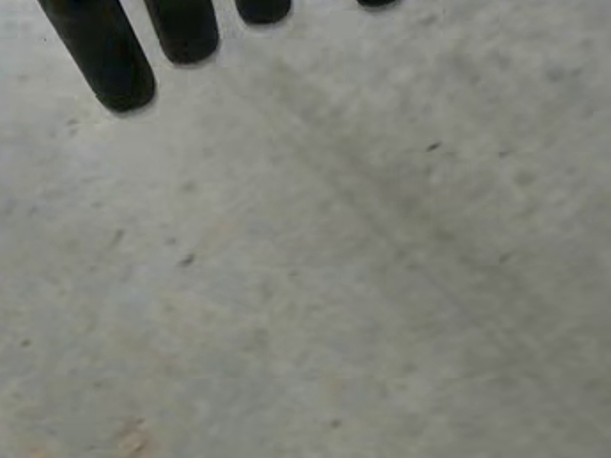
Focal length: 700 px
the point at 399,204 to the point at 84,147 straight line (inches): 10
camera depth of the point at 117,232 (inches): 22
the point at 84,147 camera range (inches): 23
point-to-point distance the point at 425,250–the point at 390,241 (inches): 1
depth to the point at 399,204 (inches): 22
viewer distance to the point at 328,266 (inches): 21
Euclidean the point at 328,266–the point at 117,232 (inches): 7
